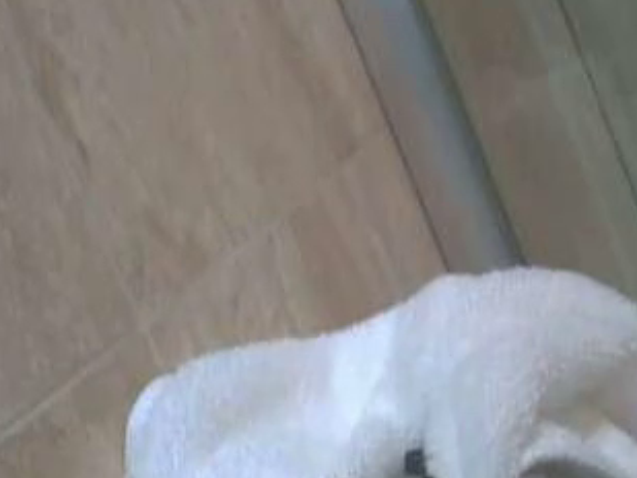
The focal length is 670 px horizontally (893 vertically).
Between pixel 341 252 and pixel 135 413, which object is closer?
pixel 135 413

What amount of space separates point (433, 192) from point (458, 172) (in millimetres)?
20

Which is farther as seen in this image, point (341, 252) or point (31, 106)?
point (341, 252)

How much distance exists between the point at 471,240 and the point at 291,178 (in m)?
0.167

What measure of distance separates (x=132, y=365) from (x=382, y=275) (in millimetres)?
180

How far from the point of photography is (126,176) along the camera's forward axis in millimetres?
244

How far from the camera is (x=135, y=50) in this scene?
0.873 ft

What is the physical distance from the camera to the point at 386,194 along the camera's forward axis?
410 mm

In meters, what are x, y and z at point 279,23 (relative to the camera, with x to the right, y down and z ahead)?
(-0.020, -0.085, 0.364)

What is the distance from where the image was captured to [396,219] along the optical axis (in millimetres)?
411

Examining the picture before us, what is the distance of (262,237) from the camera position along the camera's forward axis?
0.965ft

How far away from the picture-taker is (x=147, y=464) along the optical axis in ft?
0.676

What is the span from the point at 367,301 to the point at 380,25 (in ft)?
0.523

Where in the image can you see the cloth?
(460, 425)

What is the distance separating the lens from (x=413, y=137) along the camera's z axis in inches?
17.54

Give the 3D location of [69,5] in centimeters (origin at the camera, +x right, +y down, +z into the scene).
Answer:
(-8.3, -6.0, 24.6)

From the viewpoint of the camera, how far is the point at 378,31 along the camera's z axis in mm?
442
